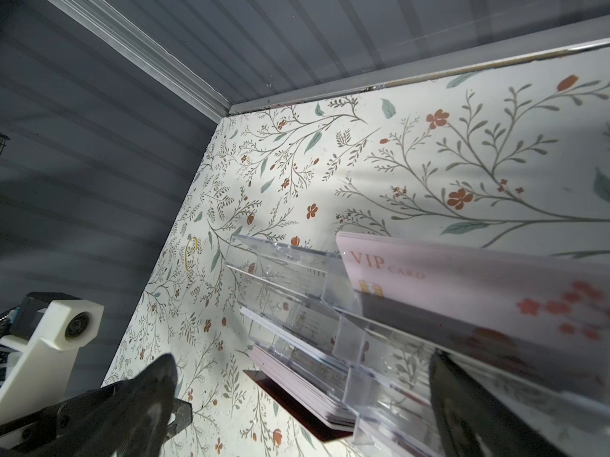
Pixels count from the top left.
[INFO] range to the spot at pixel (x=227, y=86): 549 millimeters.
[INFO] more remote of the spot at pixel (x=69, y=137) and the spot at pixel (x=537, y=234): The spot at pixel (x=69, y=137).
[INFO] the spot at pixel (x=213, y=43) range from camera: 423 millimeters.
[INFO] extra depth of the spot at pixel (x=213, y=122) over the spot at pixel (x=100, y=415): 569 millimeters.
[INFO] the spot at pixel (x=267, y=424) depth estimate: 242 millimeters.
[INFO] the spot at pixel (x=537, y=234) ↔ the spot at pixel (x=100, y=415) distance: 218 millimeters.
